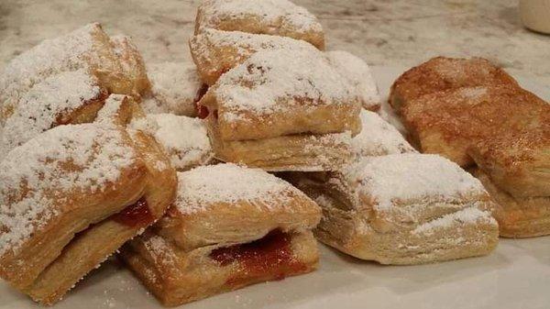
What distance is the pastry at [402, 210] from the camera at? About 46.1 cm.
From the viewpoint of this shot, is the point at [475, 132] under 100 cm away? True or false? True.
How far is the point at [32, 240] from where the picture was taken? About 42.0 cm.
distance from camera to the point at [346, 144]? About 48.3 cm.
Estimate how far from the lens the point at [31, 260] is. About 42.5 cm.
